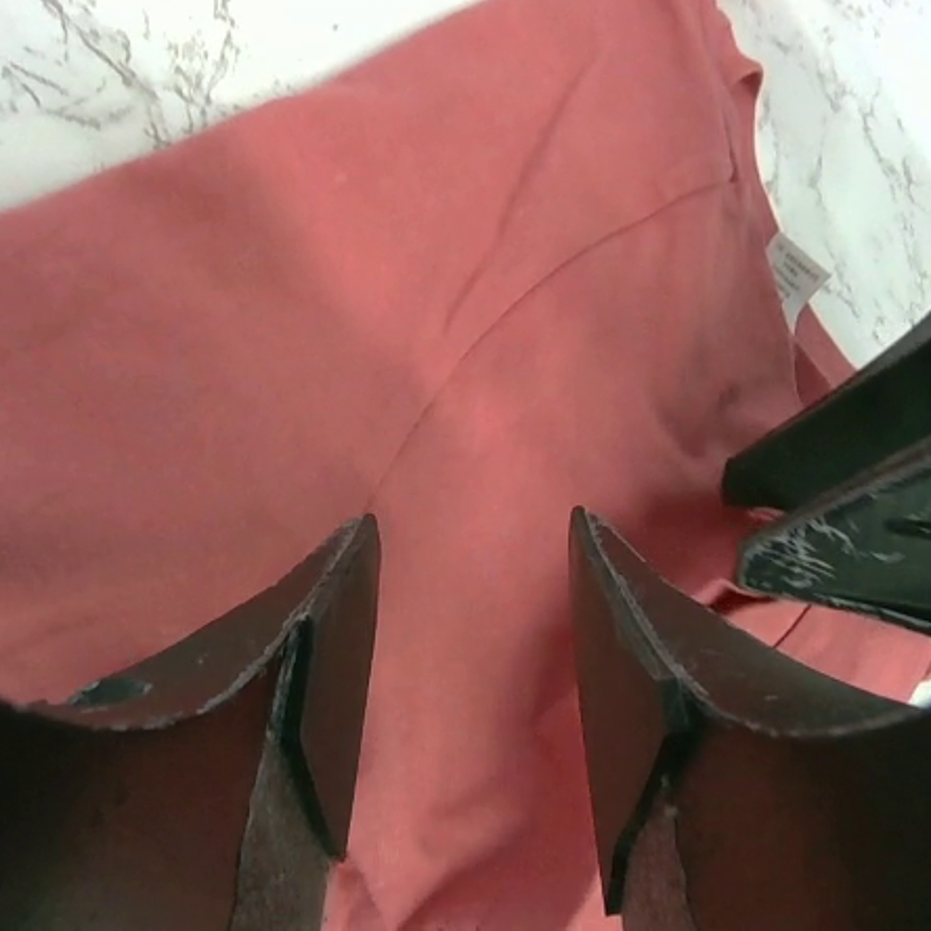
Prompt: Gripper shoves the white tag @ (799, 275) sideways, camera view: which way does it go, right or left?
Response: right

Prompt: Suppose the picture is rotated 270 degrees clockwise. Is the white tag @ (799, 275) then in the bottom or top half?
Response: top

